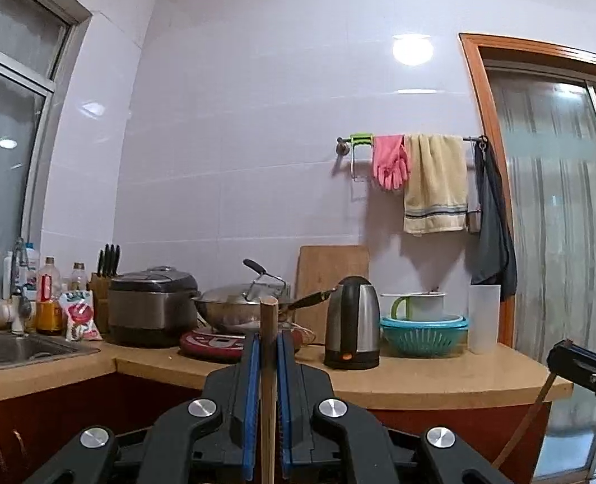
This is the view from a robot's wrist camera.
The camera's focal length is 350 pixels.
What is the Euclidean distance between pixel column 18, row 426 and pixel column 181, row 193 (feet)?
3.9 ft
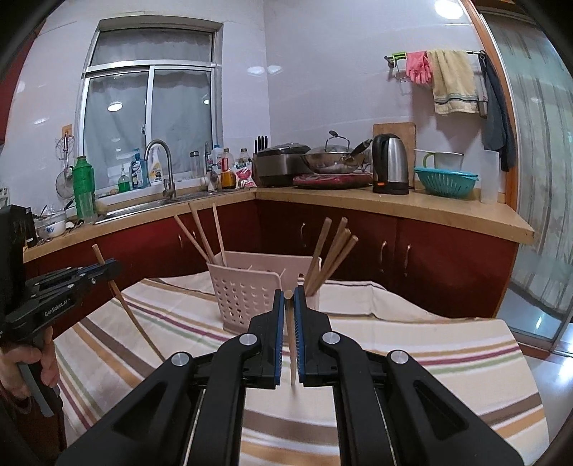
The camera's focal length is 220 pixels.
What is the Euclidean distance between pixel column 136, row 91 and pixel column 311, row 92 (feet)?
4.3 ft
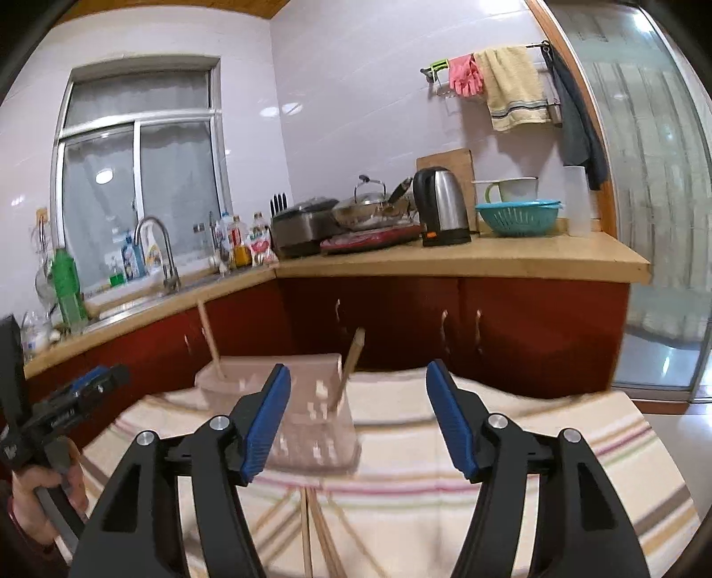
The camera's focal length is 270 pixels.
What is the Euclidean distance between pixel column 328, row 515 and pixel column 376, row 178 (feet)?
4.4 ft
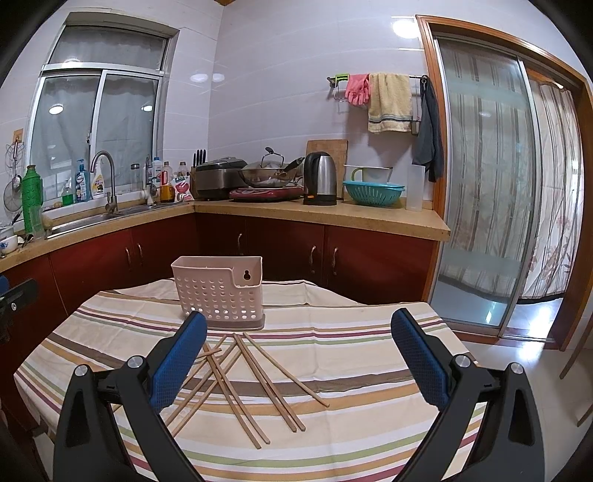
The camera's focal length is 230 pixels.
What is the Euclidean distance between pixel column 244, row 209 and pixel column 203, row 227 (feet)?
1.0 ft
